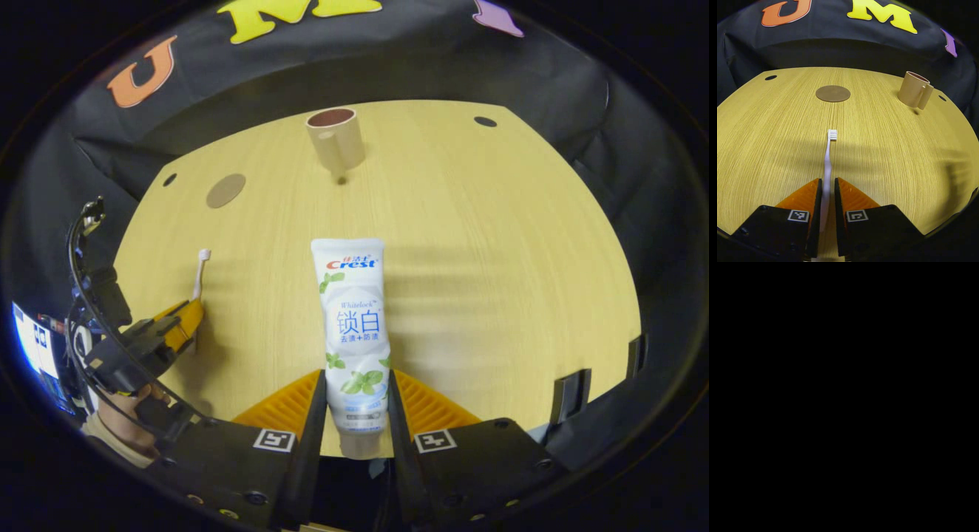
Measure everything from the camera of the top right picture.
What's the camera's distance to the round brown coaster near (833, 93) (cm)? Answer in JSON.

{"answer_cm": 28.2}

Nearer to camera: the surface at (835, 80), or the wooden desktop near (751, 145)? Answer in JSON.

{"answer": "wooden desktop near (751, 145)"}

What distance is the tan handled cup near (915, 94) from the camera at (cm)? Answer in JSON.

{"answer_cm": 25.8}

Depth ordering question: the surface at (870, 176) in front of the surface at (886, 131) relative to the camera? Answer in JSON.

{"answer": true}

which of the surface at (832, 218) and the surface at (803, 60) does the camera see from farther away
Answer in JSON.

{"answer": "surface at (803, 60)"}

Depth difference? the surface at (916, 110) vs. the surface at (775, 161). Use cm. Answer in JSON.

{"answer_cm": 14.8}

